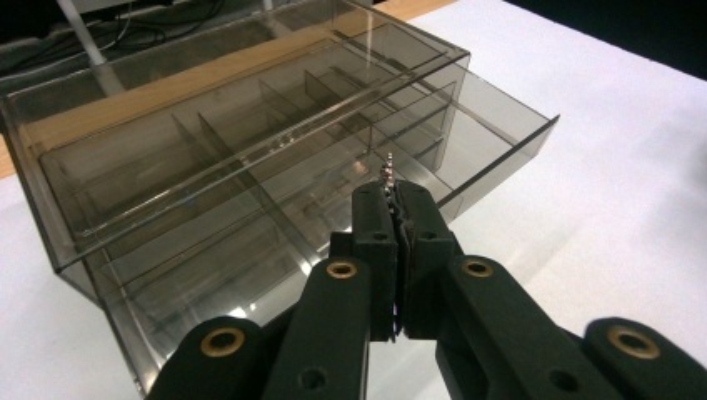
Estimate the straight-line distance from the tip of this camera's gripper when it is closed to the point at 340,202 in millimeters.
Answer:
102

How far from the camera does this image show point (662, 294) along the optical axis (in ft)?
0.782

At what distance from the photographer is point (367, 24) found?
268 mm

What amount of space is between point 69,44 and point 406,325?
7.133 feet

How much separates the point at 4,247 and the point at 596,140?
1.587ft

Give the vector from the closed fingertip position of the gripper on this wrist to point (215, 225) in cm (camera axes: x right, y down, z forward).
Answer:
(-7.4, 0.4, 5.5)

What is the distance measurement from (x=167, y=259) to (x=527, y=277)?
0.218m

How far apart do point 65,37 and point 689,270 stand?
221.5 cm

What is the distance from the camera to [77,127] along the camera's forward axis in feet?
0.643

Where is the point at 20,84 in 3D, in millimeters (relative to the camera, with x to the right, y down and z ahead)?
(-1340, -469, 1448)

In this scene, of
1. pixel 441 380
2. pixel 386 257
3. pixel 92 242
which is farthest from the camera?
pixel 441 380

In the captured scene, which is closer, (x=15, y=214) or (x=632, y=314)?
(x=632, y=314)

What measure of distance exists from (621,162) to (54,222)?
1.303 ft

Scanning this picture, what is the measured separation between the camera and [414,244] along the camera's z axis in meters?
0.079

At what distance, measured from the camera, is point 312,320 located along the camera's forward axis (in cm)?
5.9

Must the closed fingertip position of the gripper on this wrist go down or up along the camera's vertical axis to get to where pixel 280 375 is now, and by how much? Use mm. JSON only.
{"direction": "down", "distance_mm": 17}

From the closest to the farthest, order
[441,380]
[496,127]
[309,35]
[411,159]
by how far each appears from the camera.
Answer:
[441,380], [496,127], [411,159], [309,35]

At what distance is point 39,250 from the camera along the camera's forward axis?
247 mm

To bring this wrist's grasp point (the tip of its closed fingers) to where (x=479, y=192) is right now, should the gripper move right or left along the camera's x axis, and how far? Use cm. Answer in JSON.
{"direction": "right", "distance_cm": 5.4}

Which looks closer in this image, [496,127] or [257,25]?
[496,127]

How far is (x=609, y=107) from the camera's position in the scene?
0.371m

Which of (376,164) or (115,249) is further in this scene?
(376,164)

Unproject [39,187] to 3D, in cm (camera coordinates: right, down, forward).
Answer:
(-12.8, -0.5, 14.5)

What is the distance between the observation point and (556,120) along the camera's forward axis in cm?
19.5

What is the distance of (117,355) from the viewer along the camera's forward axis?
20.6cm

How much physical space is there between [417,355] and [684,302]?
0.182 metres

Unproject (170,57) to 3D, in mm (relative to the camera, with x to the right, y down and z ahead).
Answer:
(-116, -90, 227)
